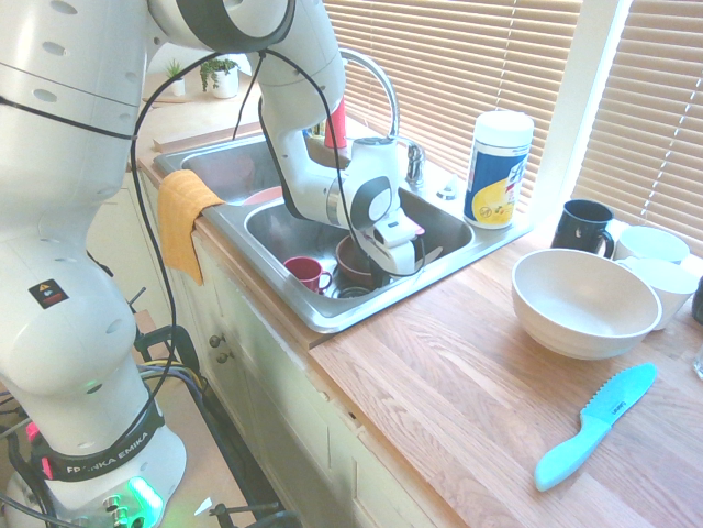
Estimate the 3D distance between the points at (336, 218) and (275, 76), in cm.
26.0
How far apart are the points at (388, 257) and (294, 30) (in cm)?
45.0
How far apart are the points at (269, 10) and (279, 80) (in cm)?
14.1
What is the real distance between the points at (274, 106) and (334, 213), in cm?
20.8
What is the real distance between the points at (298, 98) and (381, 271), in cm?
44.6
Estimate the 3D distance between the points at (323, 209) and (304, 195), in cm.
4.2
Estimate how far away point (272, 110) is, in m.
0.56
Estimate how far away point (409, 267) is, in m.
0.80
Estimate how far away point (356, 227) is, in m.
0.70
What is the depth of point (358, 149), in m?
0.72
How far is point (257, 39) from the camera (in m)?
0.37
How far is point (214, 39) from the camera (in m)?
0.36
